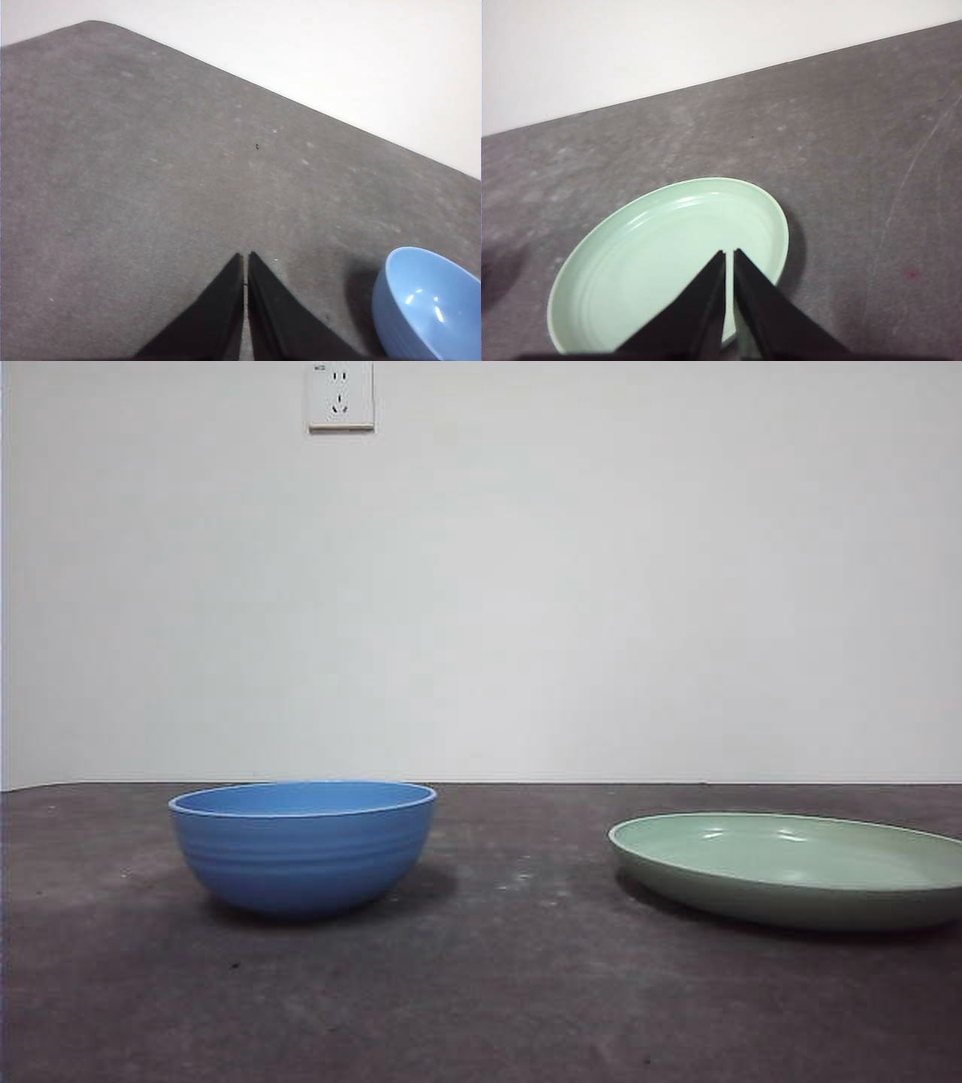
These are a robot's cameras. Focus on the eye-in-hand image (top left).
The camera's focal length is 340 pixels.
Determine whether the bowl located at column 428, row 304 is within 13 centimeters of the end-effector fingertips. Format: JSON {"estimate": false}
